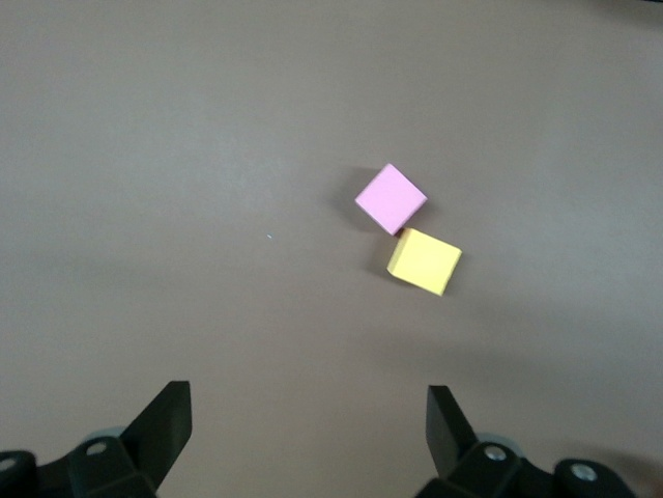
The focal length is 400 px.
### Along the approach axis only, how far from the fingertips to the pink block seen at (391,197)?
31.4 cm

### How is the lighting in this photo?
The lighting is soft and somewhat dim, with faint shadows on the surface.

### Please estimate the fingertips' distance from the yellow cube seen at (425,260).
33.8 cm

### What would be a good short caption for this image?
Two pastel blocks below a gripper

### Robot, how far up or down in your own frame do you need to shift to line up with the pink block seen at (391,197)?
10.0 cm up

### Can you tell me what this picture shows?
A pink block and a yellow block sit close together on a plain grey surface, with the black fingers of a gripper at the bottom edge.

